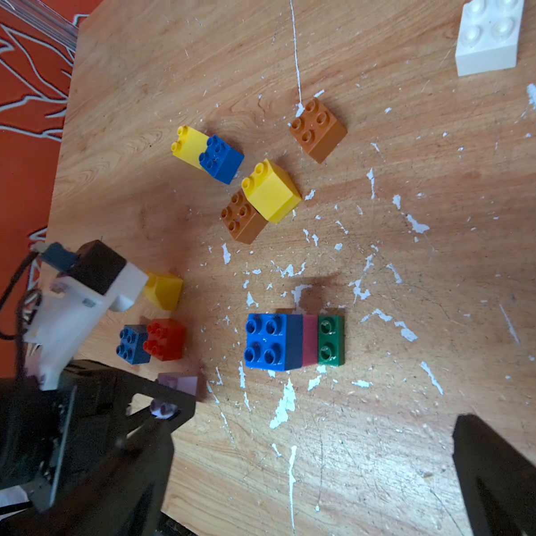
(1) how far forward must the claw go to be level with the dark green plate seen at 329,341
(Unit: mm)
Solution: Something like 101mm.
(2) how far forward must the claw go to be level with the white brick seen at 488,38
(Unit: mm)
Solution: Something like 147mm.
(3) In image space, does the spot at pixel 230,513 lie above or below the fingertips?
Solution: The spot at pixel 230,513 appears below the fingertips in the photo.
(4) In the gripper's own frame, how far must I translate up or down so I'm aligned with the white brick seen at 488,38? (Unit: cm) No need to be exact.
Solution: Shift 12cm up.
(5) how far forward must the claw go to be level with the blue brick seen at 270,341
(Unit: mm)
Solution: Something like 84mm.
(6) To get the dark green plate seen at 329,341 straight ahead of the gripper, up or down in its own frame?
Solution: Move the gripper down.
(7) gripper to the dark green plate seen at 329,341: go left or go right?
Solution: The answer is right.
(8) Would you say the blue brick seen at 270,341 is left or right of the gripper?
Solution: Left for the blue brick seen at 270,341.
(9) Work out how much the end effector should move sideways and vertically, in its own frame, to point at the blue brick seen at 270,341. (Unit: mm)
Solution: It's 27mm left and 37mm down.
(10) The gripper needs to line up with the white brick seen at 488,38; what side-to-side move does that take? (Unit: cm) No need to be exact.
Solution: For the white brick seen at 488,38: 10cm right.
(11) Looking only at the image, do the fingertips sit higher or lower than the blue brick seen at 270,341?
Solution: The fingertips are lower in the image.
